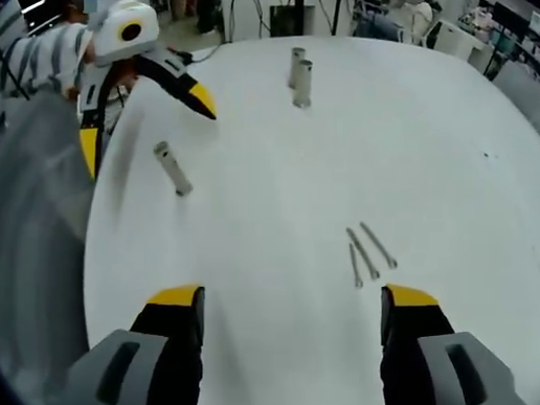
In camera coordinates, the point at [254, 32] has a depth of 151.2 centimeters.
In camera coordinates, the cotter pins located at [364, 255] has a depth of 17.5 centimeters.
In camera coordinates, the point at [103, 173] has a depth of 24.2 centimeters.
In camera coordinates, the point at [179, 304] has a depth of 8.3 centimeters.
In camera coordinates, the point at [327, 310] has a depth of 15.5 centimeters.
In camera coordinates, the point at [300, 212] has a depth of 20.1 centimeters.
